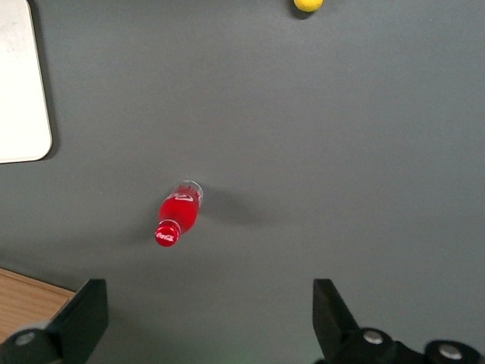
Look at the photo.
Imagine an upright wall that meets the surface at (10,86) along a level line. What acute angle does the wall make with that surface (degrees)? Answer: 90 deg
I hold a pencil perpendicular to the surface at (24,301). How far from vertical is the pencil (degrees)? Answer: 90 deg
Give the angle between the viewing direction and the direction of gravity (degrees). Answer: 12 deg
